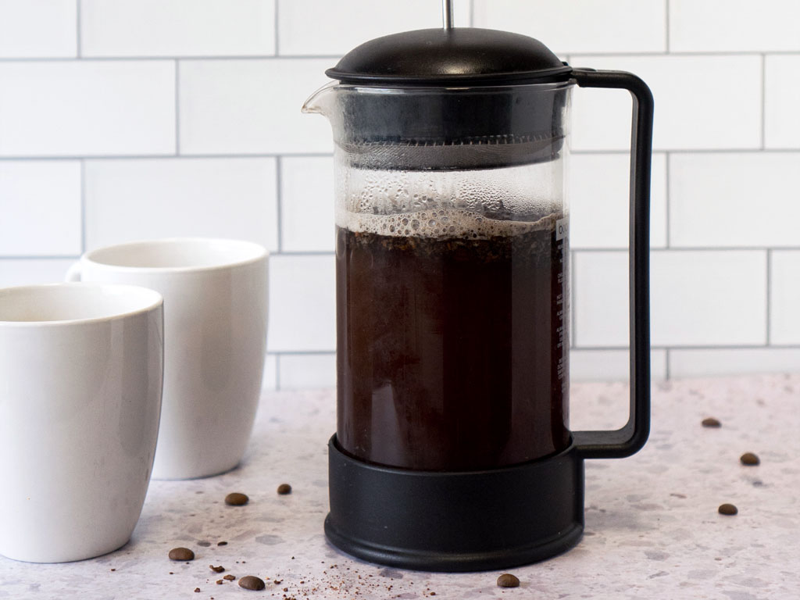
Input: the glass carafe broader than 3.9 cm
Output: Yes
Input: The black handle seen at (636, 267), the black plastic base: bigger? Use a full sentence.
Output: Regardless of how they appear in the image, the bigger of the black handle seen at (636, 267) and the black plastic base is the black handle.
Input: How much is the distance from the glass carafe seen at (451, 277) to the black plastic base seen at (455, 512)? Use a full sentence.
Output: A string stretched from the glass carafe seen at (451, 277) to the black plastic base seen at (455, 512) would measure 9.6 cm.
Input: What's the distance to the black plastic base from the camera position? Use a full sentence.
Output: The black plastic base appears at a camera distance of 64.2 cm.
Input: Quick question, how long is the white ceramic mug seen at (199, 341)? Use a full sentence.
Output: The object referred to as the white ceramic mug seen at (199, 341) is roughly 11.3 cm long.
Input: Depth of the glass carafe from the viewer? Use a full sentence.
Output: Relative to the camera, the glass carafe sits at a depth of 62.9 cm.
